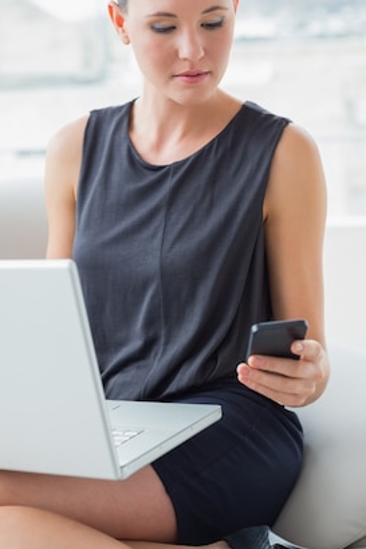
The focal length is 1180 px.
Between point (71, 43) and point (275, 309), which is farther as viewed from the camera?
point (71, 43)

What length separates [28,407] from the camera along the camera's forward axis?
1.40 m

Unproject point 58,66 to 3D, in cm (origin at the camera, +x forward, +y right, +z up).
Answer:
(417, -44, 74)

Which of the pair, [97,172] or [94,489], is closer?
[94,489]

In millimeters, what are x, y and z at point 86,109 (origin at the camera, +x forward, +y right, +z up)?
(4135, -340, 580)

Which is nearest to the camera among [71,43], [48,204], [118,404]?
[118,404]

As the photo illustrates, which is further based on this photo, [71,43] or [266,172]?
[71,43]

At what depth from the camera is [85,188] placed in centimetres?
205

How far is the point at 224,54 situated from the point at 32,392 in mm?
718

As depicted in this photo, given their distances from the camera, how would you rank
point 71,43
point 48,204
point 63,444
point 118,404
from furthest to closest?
point 71,43 > point 48,204 > point 118,404 > point 63,444

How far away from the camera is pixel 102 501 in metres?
1.65

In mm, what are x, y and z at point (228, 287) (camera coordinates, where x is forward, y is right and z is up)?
(1879, 72, -21)

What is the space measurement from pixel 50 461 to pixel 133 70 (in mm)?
2146

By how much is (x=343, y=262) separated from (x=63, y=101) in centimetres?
115

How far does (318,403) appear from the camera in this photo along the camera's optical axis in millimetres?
2051

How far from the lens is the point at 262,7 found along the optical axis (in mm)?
3547

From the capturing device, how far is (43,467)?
1.46 metres

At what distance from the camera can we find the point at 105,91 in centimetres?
401

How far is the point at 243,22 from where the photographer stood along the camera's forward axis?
3.60 m

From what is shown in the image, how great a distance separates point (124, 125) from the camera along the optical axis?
6.80 feet

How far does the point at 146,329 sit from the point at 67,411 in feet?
1.76

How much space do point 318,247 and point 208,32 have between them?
14.9 inches

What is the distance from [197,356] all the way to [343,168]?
2417mm
